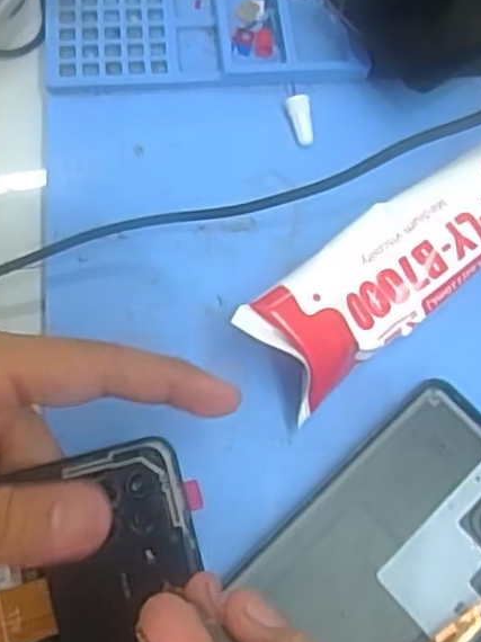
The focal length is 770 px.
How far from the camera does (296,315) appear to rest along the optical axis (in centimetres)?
28.3

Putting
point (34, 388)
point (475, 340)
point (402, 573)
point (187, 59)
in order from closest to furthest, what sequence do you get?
1. point (34, 388)
2. point (402, 573)
3. point (475, 340)
4. point (187, 59)

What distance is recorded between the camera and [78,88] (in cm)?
33.8

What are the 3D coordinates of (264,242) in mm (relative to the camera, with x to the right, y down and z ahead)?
(10, -34, 329)

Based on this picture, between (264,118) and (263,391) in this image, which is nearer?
(263,391)

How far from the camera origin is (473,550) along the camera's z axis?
0.965ft

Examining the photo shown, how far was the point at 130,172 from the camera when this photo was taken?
33.1 cm

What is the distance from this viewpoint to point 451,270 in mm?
304

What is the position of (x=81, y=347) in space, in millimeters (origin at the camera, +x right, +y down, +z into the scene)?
(-50, 8, 246)

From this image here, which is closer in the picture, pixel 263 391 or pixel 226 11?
pixel 263 391

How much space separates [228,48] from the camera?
35.2cm

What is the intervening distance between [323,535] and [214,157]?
163 mm

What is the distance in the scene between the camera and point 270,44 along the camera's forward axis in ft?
1.168

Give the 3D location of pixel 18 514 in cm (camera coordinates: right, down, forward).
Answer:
(-6.3, 5.4, 22.6)

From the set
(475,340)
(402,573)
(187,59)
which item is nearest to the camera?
(402,573)

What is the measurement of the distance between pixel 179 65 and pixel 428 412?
18.7 centimetres

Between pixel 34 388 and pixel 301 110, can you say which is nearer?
pixel 34 388

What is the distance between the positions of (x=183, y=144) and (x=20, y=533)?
0.182 m

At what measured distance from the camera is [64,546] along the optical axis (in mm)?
228

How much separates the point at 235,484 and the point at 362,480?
47 mm

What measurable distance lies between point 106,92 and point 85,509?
0.192 meters

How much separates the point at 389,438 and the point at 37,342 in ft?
0.458

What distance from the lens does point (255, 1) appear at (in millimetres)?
364
